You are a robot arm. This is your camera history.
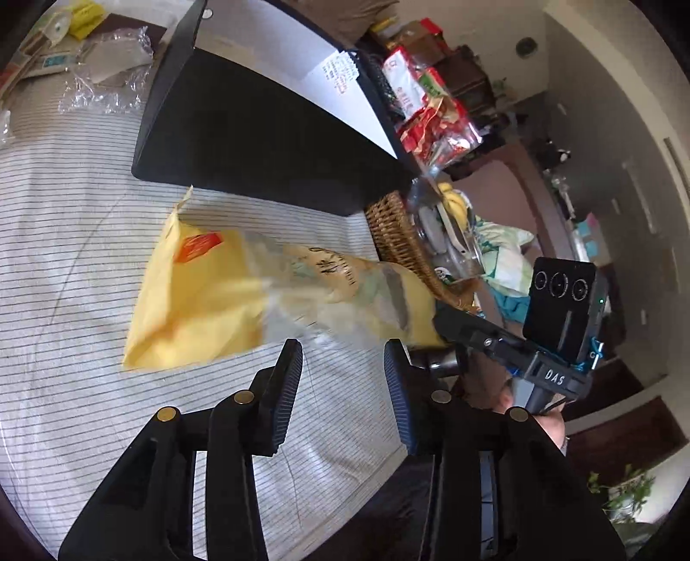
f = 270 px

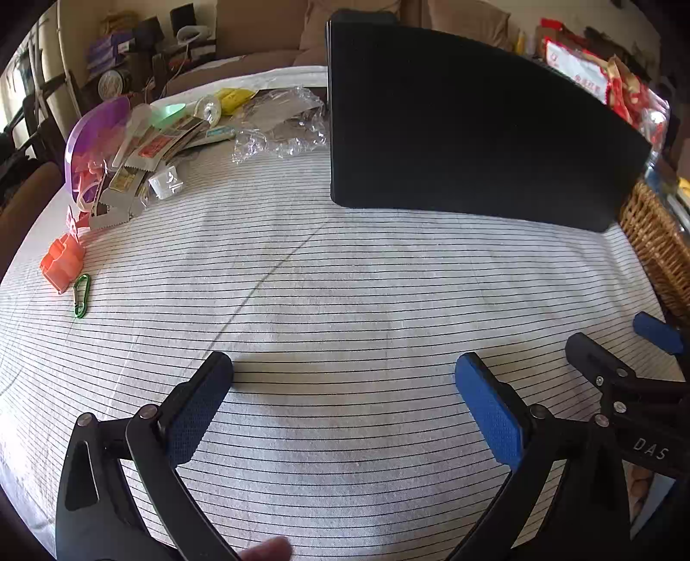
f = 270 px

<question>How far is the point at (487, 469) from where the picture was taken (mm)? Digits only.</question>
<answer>80</answer>
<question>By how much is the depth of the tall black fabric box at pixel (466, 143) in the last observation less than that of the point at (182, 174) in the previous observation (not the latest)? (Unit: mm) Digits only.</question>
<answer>44</answer>
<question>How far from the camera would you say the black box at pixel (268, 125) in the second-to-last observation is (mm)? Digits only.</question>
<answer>165</answer>
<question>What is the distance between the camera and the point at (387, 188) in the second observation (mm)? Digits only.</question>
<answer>167</answer>
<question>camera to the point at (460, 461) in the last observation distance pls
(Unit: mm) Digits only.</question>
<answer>84</answer>
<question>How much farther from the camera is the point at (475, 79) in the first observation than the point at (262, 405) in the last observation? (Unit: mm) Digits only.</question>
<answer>1481</answer>
